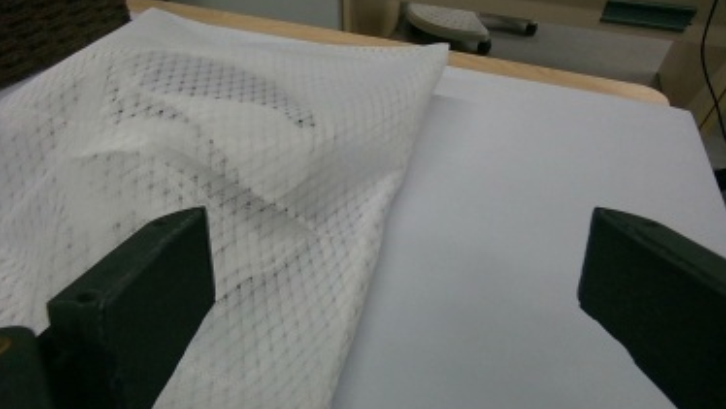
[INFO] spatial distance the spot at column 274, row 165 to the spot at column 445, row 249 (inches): 4
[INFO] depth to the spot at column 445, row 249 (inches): 9
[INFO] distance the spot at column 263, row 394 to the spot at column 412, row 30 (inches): 76
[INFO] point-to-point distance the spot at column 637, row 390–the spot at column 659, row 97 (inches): 12
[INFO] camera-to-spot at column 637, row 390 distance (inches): 7
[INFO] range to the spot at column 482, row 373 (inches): 7
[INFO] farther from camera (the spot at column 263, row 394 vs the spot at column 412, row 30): spot at column 412, row 30
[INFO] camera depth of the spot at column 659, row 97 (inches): 15
